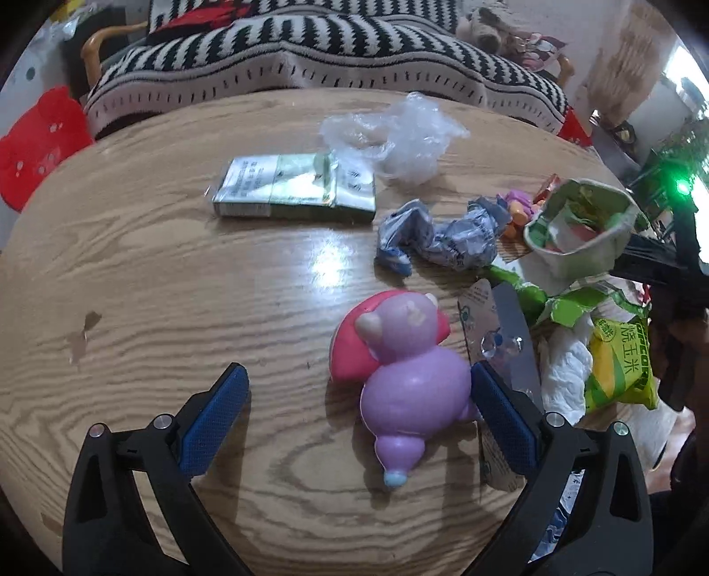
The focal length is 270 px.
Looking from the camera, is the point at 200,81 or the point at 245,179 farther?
the point at 200,81

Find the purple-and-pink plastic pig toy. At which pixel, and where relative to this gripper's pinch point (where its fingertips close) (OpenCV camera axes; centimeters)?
[399,377], offset (1.6, -0.2, -3.4)

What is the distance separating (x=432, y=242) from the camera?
15.0 cm

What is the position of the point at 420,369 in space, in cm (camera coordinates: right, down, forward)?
(2.4, 3.1, 9.7)

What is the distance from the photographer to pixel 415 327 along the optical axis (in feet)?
0.33

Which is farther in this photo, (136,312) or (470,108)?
(470,108)

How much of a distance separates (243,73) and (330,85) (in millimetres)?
225

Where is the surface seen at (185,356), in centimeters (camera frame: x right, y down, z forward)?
(-8.8, 3.6, 11.8)

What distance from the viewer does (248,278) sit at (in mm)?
144

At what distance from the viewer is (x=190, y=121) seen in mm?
220

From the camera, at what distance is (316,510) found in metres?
0.09

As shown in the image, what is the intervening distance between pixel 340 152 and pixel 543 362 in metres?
0.19

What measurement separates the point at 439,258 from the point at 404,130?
0.10 m

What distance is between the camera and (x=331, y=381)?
125 millimetres

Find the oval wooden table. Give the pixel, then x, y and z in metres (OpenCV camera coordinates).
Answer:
(155, 275), at (-0.124, -0.007, 0.136)

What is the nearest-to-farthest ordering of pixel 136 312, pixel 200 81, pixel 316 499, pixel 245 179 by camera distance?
pixel 316 499
pixel 136 312
pixel 245 179
pixel 200 81

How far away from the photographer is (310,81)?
52.9 centimetres

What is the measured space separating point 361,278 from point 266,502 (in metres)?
0.13

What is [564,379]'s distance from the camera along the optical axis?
11.2cm
